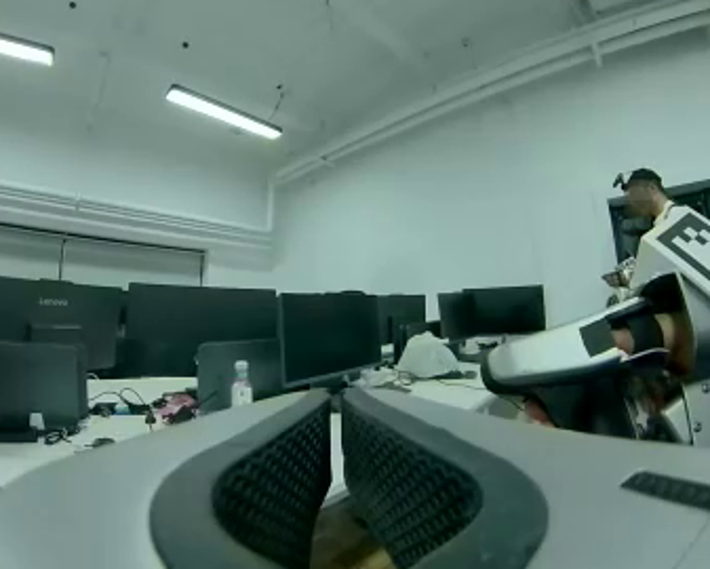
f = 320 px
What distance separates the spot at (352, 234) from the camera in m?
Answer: About 3.45 m.
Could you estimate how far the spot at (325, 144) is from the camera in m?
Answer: About 3.43 m.
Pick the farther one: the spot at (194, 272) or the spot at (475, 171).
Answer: The spot at (194, 272).
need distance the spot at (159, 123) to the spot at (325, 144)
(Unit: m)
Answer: About 2.00 m.
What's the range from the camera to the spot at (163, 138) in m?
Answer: About 3.05 m.
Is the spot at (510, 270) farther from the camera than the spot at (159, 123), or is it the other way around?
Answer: The spot at (159, 123).
